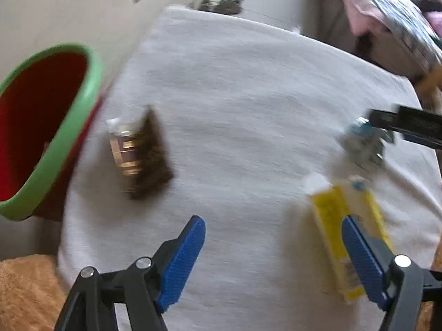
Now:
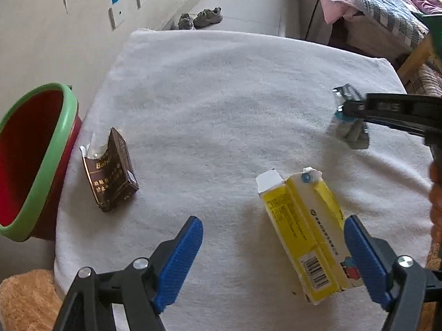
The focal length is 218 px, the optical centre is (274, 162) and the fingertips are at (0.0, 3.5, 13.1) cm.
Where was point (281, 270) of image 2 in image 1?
[318, 271]
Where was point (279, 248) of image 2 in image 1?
[320, 250]
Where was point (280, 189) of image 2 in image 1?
[330, 194]
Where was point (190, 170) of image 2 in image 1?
[233, 162]
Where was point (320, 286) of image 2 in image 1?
[354, 287]
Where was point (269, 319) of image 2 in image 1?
[300, 318]
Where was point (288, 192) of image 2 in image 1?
[337, 197]
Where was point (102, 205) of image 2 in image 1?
[130, 190]
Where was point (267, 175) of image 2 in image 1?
[314, 178]
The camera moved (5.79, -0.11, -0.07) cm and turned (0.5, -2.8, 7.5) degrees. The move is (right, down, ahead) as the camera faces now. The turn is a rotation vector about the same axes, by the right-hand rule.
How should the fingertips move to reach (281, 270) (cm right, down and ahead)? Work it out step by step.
Match in image 1: (318, 271)
Lens distortion: too large to triangulate
Estimated depth ≈ 19.0 cm
Right of the camera ≈ 0.6 cm
Down from the camera ≈ 10.4 cm
Offset = (right, down, depth) - fingertips = (0.6, 10.4, 19.0) - (0.0, 3.5, 13.1) = (0.6, 6.9, 5.9) cm
Between the fingers? no
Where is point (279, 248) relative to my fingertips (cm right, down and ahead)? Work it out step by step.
Match in image 1: (320, 250)
Lens distortion: small
Without the rotation = (320, 250) rotated by (-0.5, 2.8, -7.5) degrees = (343, 246)
Disparity in x = 343 - 279 = 64 px
Pixels from centre = 343 - 274 = 69 px
Depth = (focal length × move right - pixels from centre × move ahead) / disparity = (218 × 5.79 - 69 × (-0.07)) / 64 = (1262.22 - (-4.83)) / 64 = 1267.05 / 64 = 19.8 cm
Right of the camera ≈ 0.5 cm
Down from the camera ≈ 8.3 cm
Offset = (right, down, depth) - fingertips = (0.5, 8.3, 19.8) - (0.0, 3.5, 13.1) = (0.5, 4.8, 6.7) cm
Between the fingers? no
